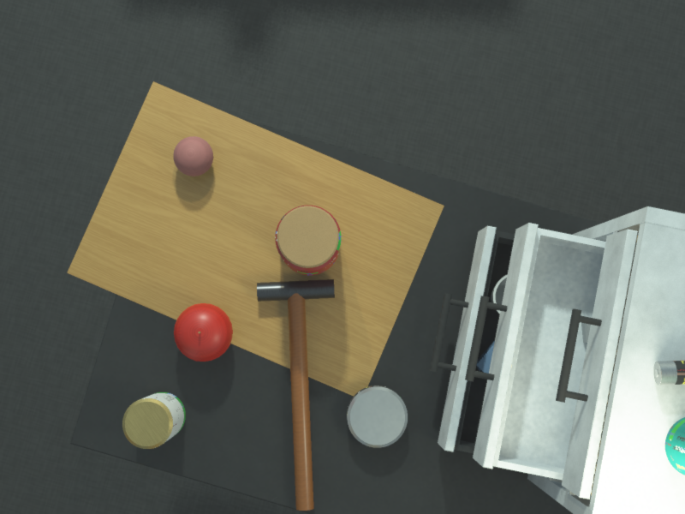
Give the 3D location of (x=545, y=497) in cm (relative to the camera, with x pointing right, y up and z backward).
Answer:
(29.1, -34.4, -138.1)

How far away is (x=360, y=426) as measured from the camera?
4.427 feet

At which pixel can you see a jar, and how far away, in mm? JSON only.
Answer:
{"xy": [308, 240], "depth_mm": 1261}

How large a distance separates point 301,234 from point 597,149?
1082mm

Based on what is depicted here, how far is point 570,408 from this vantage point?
4.155 feet

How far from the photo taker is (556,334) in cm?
127.3

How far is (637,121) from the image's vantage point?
213.4cm

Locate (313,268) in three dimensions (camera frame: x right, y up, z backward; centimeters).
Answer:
(-3.8, -1.5, -127.6)

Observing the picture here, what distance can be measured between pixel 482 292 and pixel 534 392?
14.8 centimetres

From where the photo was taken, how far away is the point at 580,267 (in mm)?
1280

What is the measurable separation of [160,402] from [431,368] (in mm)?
368

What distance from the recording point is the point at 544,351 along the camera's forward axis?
4.171ft

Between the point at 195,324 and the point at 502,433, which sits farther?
the point at 195,324

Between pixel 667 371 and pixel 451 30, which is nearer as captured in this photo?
pixel 667 371

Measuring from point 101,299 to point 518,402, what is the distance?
1118 mm

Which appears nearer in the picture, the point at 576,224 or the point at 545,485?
the point at 545,485

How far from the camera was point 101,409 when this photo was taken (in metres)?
1.38

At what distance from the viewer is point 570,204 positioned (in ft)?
6.95
